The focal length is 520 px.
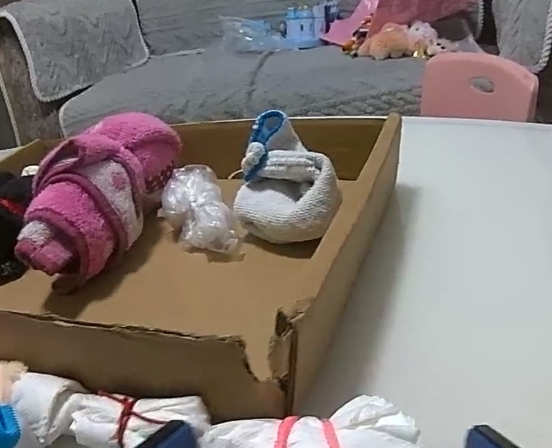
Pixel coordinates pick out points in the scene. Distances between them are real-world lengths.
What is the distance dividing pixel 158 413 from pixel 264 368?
54 millimetres

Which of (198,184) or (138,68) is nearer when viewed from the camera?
(198,184)

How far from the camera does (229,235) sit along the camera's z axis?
0.882 feet

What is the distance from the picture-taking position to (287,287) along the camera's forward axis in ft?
0.781

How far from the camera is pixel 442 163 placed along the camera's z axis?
14.39 inches

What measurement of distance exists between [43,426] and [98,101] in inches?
51.06

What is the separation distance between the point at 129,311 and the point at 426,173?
21.9 cm

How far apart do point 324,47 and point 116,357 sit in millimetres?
1319

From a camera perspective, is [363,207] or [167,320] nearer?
[363,207]

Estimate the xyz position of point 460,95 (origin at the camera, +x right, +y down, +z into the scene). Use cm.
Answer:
(30.8, -23.0, 83.2)

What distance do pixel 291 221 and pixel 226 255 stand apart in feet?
0.136

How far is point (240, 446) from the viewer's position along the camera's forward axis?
0.407 ft

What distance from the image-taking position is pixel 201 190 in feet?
0.948

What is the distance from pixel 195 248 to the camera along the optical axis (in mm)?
284

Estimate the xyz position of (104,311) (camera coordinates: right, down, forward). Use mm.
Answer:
(-85, 40, 244)

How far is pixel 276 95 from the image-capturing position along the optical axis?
1.137m

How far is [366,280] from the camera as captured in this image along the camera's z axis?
242mm

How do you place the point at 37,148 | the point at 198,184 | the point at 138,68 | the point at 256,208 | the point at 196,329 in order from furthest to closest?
the point at 138,68 → the point at 37,148 → the point at 198,184 → the point at 256,208 → the point at 196,329

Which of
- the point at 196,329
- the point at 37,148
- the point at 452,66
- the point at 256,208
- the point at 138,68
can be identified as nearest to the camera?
the point at 196,329

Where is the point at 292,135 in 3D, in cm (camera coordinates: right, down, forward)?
(0.9, -5.1, 29.7)

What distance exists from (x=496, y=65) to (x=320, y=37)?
756 millimetres

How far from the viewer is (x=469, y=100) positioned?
819 mm

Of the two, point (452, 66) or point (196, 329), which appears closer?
point (196, 329)
